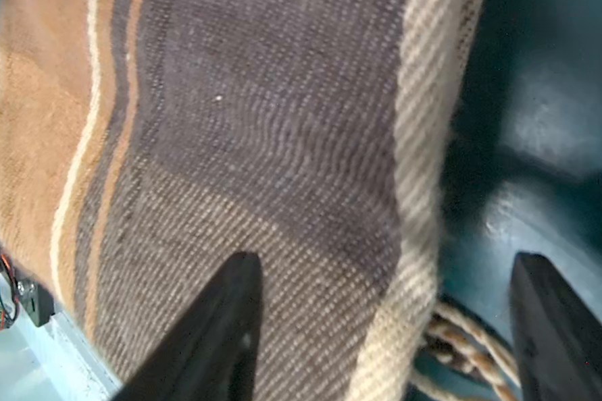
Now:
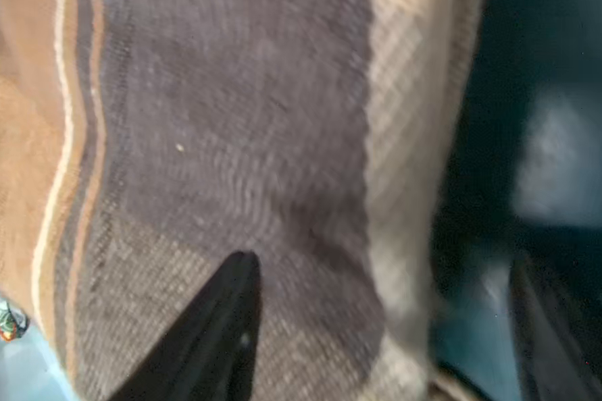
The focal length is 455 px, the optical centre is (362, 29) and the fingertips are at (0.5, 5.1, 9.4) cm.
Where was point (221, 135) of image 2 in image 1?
[260, 83]
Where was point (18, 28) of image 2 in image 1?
[44, 5]
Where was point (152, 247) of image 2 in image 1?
[182, 195]
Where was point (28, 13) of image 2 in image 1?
out of view
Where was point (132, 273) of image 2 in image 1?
[161, 220]
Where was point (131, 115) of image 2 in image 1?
[167, 75]
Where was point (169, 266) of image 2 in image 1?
[199, 211]
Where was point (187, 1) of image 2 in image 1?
out of view
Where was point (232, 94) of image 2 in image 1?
[273, 46]
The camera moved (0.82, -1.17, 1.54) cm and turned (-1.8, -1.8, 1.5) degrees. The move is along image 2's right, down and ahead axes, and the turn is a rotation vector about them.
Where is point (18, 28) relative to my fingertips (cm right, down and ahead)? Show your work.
Match in image 1: (44, 5)
Lens distortion: small
Corrected for the turn = (44, 5) rotated by (1.8, 1.8, -1.5) degrees = (64, -1)
Shift in x = 64 - 18 = 46 px
Pixels from centre = 64 - 362 = -298 px
Depth = (focal length * move right - pixels from centre * move ahead) / shift = (455 * 0.82 - (-298) * 1.54) / 46 = (373.1 - (-458.92)) / 46 = 832.02 / 46 = 18.1 cm
Right of the camera = (x - centre x) * depth / focal length = (18 - 362) * 18.1 / 455 = -13.7 cm
Down from the camera = (y - centre y) * depth / focal length = (28 - 29) * 18.1 / 455 = 0.0 cm
From the fingertips = (right, down, depth) - fingertips = (-13.7, 0.0, 18.1) - (0.5, 5.1, 9.4) = (-14.2, -5.1, 8.7) cm
Between the fingers? no
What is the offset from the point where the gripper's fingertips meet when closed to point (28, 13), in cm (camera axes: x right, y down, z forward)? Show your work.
Match in image 1: out of view, so can't triangulate
Depth by eye: about 17.0 cm
Right of the camera = (x - centre x) * depth / focal length = (28 - 362) * 17.0 / 455 = -12.5 cm
Down from the camera = (y - centre y) * depth / focal length = (13 - 29) * 17.0 / 455 = -0.6 cm
From the fingertips = (right, down, depth) - fingertips = (-12.5, -0.6, 17.0) - (0.5, 5.1, 9.4) = (-13.0, -5.7, 7.6) cm
Between the fingers? no
